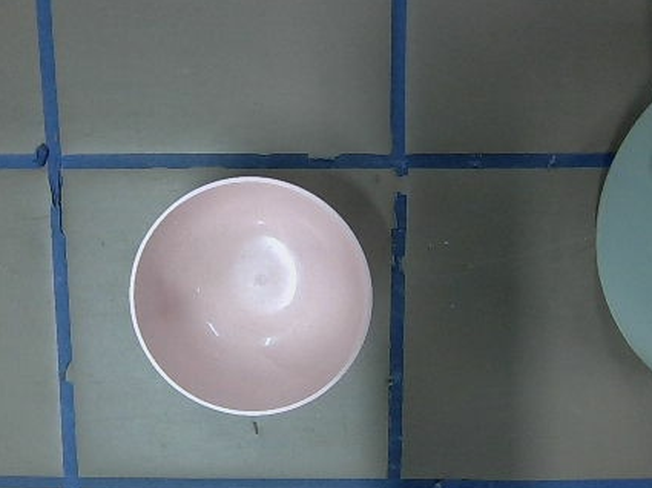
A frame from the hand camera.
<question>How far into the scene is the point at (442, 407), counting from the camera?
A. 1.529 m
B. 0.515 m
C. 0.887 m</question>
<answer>B. 0.515 m</answer>
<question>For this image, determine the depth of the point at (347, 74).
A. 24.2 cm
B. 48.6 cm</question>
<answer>B. 48.6 cm</answer>
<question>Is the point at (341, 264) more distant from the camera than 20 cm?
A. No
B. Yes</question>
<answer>B. Yes</answer>
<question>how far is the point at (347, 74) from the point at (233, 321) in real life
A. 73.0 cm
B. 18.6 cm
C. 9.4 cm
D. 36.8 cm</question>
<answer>B. 18.6 cm</answer>
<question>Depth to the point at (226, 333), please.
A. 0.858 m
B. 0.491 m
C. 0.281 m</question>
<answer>B. 0.491 m</answer>
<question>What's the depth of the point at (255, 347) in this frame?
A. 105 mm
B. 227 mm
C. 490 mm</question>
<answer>C. 490 mm</answer>
